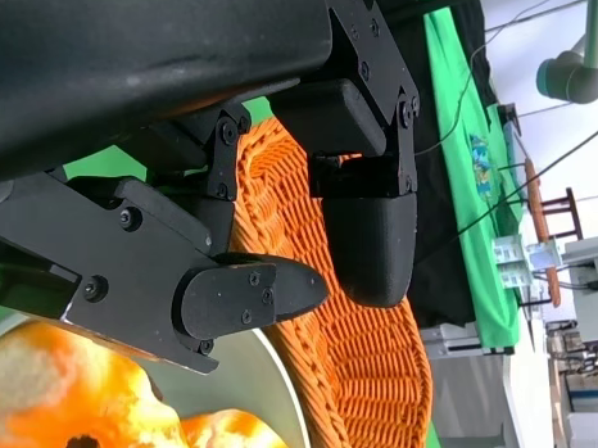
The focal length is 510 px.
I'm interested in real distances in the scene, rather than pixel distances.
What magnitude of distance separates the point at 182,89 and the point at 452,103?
892 mm

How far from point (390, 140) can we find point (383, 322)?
1.086 ft

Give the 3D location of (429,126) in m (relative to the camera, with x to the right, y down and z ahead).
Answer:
(0.232, -0.174, 0.873)

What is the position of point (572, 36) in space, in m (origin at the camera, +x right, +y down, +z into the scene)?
(0.917, -0.628, 1.577)

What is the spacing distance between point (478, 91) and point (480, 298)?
491mm

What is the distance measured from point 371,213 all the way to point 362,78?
0.044m

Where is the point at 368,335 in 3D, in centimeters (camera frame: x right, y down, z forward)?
(6.3, 9.9, 45.1)

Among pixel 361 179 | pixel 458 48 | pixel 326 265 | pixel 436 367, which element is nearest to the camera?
pixel 361 179

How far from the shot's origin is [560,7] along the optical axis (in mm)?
1551

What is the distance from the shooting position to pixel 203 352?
101 mm

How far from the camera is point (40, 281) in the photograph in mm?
81

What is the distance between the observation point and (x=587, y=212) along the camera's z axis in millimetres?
1850

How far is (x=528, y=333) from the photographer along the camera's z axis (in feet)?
4.423

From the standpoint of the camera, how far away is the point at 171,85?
0.065 metres

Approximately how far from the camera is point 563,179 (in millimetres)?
1825

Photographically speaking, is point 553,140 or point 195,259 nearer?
point 195,259

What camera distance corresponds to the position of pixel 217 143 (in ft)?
0.427

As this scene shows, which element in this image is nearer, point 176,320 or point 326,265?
point 176,320

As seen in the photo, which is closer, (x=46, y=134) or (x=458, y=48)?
(x=46, y=134)

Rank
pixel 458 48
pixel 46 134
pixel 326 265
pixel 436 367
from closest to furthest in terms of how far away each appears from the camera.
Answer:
pixel 46 134, pixel 326 265, pixel 458 48, pixel 436 367

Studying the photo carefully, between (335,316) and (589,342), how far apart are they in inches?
39.62

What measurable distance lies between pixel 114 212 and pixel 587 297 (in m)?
1.450

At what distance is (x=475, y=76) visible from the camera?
1096 millimetres
